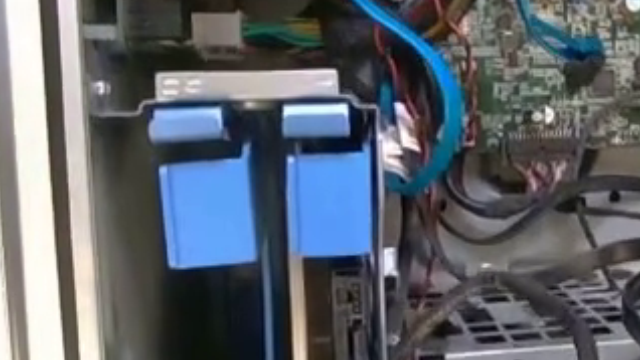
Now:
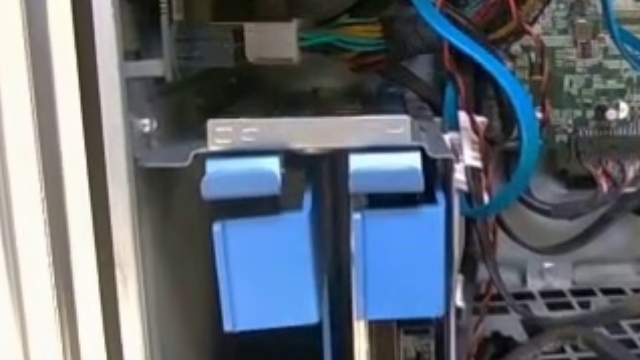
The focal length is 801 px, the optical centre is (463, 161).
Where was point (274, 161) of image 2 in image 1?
[216, 111]
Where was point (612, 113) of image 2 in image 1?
[538, 116]
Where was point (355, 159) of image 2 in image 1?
[288, 109]
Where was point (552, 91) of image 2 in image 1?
[481, 94]
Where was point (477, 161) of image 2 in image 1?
[414, 145]
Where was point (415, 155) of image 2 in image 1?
[343, 106]
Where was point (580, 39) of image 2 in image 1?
[507, 49]
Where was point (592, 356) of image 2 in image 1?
[523, 332]
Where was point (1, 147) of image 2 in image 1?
out of view
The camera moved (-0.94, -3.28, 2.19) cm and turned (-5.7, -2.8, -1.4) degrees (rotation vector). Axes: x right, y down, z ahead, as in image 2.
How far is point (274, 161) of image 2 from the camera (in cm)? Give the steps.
Match in image 1: (216, 111)
Lens distortion: small
Without the rotation = (216, 111) rotated by (5.7, 2.8, 1.4) degrees = (258, 26)
Parallax in y = 26 - 161 = -135 px
Pixels from centre = 26 - 161 = -135 px
Depth = (focal length × move down - pixels from centre × move ahead) / parallax = (801 × (-3.28) - (-135) × 2.19) / (-135) = (-2627.28 - (-295.65)) / (-135) = -2331.63 / (-135) = 17.3 cm
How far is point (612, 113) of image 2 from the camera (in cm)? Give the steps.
Match in image 1: (538, 116)
Lens distortion: small
Without the rotation = (538, 116) rotated by (5.7, 2.8, 1.4) degrees = (581, 37)
Parallax in y = 37 - 113 = -76 px
Pixels from centre = 37 - 161 = -124 px
Depth = (focal length × move down - pixels from centre × move ahead) / parallax = (801 × (-3.28) - (-124) × 2.19) / (-76) = (-2627.28 - (-271.56)) / (-76) = -2355.72 / (-76) = 31.0 cm
